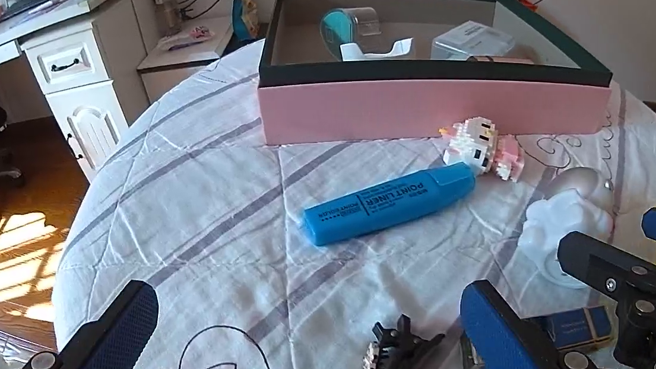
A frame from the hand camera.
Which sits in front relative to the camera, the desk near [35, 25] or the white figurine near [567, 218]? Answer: the white figurine
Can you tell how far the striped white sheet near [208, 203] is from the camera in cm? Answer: 21 cm
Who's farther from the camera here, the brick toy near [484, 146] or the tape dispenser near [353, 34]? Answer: the tape dispenser
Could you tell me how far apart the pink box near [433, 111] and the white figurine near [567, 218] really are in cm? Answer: 12 cm
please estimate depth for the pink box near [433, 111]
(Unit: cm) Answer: 24 cm
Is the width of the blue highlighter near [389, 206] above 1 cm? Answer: yes
